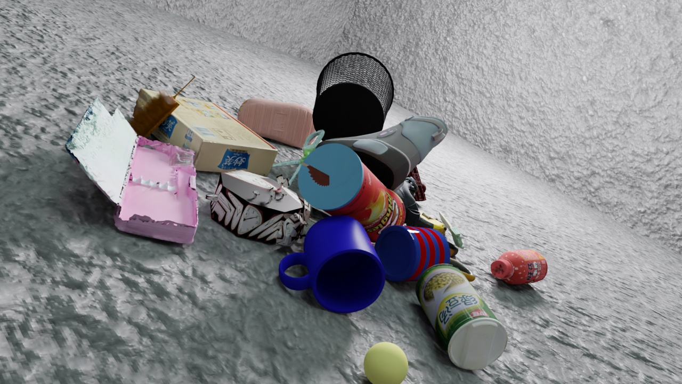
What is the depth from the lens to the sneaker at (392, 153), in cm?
86.6
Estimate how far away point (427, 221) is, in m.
0.89
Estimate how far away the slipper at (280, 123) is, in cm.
107.6
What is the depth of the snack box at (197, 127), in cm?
82.0
